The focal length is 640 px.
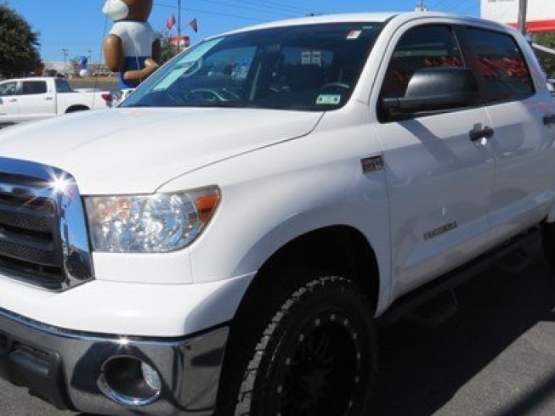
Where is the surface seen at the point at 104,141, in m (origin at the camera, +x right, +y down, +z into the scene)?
(-0.65, -0.25, 2.38)

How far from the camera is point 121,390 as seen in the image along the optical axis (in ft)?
6.91

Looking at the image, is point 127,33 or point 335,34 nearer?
point 335,34

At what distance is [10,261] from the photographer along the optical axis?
2351 millimetres

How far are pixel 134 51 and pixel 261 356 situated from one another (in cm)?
1260

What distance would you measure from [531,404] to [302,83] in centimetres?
190

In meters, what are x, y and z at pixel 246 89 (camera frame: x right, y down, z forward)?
(-0.16, -0.59, 3.20)

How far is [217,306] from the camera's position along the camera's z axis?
6.75ft

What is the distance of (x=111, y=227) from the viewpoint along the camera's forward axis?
82.2 inches

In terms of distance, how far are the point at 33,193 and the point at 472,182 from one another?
2197 mm

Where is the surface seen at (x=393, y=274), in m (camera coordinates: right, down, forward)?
(0.51, 0.29, 2.88)

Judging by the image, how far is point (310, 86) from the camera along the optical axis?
3.00 m

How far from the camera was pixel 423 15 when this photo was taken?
3454mm

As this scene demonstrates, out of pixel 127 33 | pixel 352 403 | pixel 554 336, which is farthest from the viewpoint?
pixel 127 33

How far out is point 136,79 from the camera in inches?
529

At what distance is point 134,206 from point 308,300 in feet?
2.41

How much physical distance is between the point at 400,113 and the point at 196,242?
1.32 meters

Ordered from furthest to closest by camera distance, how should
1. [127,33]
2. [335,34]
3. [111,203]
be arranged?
[127,33]
[335,34]
[111,203]

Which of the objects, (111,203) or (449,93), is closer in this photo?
(111,203)

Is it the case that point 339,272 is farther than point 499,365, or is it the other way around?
point 499,365

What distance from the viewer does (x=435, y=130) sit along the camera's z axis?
3134 millimetres

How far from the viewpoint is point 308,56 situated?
126 inches

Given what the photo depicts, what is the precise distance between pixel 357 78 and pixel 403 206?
611mm
